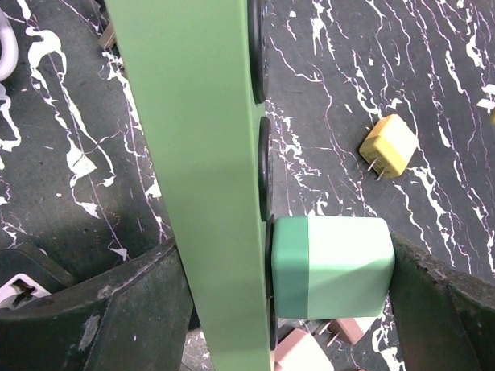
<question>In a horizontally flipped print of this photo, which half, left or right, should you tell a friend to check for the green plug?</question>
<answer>left</answer>
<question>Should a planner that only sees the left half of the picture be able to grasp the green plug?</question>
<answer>no</answer>
